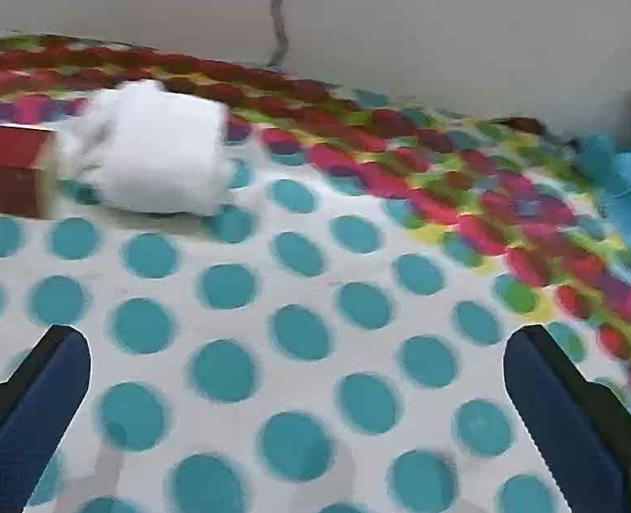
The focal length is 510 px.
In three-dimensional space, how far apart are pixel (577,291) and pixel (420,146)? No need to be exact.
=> about 13 cm
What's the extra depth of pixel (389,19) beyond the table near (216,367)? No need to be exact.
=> about 14 cm
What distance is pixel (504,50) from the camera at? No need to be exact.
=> about 32 cm
